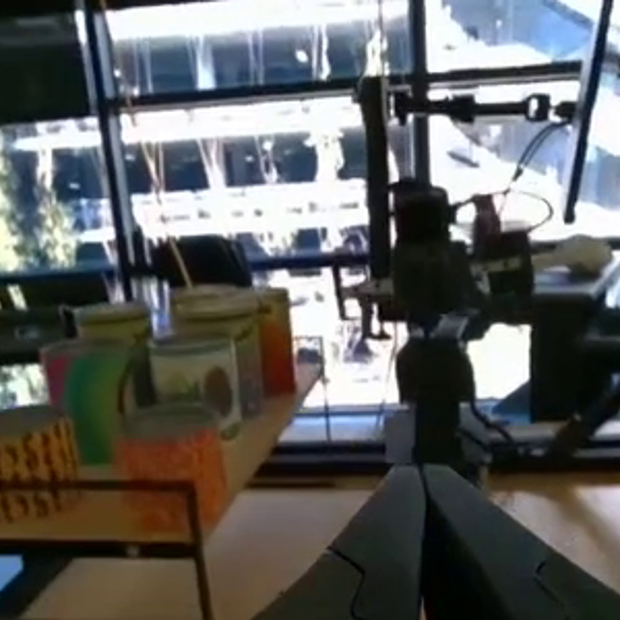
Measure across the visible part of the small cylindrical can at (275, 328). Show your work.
True span ≈ 10.1 cm
Edges: (272, 287), (280, 392)
Span in the image = √((280 - 272)² + (392 - 287)²) = 105 px
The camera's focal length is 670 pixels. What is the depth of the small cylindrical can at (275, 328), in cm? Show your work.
Depth = focal length × true span / span in the image = 670 × 10.1 / 105 = 64.4 cm
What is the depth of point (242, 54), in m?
3.140
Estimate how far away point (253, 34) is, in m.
3.118
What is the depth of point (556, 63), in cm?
301.5
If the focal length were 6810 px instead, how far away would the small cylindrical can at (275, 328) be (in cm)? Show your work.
Depth = focal length × true span / span in the image = 6810 × 10.1 / 105 = 655.1 cm
